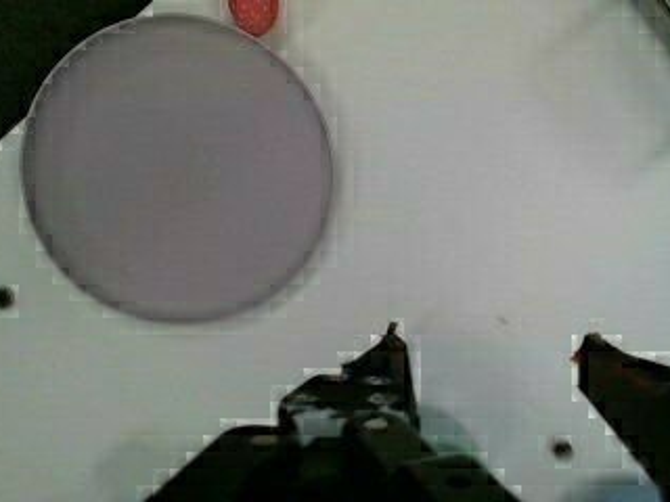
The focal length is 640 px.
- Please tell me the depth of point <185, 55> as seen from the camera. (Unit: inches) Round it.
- I'd estimate 19 inches.
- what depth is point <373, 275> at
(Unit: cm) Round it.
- 53 centimetres or so.
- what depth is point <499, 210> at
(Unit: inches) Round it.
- Around 21 inches.
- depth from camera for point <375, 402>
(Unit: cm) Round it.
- The depth is 12 centimetres.
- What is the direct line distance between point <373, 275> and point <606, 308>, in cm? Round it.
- Somewhere around 19 centimetres.
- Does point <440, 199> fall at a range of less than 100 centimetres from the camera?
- Yes
